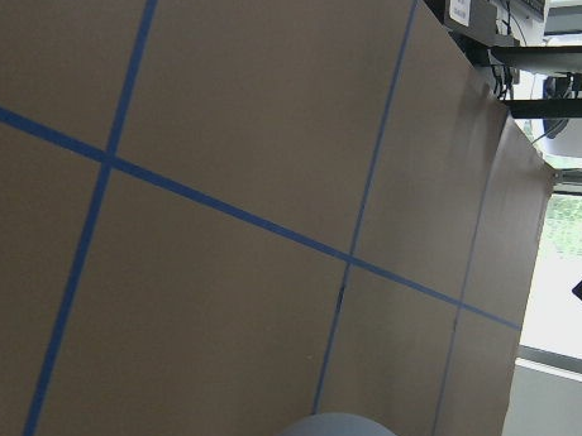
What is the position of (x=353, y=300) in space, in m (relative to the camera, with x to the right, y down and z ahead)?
(0.086, 0.113, 0.800)

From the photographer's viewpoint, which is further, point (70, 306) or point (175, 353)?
point (175, 353)

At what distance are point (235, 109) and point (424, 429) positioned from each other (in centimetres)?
65.8

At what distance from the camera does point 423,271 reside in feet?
3.037

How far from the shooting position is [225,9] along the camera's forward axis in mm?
594

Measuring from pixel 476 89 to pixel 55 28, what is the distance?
29.14 inches

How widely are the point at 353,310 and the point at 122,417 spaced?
36.1 cm

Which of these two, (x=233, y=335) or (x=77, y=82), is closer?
(x=77, y=82)

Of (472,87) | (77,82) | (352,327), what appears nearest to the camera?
(77,82)

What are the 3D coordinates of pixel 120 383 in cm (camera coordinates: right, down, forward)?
(-15.5, 15.2, 53.7)

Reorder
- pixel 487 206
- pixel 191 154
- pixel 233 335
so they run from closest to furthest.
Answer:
1. pixel 191 154
2. pixel 233 335
3. pixel 487 206

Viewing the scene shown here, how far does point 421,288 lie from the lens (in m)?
0.923

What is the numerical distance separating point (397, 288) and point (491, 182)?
0.345m

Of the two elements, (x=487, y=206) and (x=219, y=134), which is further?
(x=487, y=206)

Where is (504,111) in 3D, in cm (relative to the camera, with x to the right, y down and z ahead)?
(40.0, -19.9, 109.8)

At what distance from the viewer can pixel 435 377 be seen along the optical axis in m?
0.996

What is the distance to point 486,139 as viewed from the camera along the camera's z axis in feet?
3.453

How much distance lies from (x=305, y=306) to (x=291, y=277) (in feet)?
0.159

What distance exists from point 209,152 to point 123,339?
0.658ft

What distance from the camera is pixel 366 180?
805mm

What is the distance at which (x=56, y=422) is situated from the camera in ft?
1.611

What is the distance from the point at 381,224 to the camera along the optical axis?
0.836 m

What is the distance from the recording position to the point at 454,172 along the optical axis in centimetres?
97.7
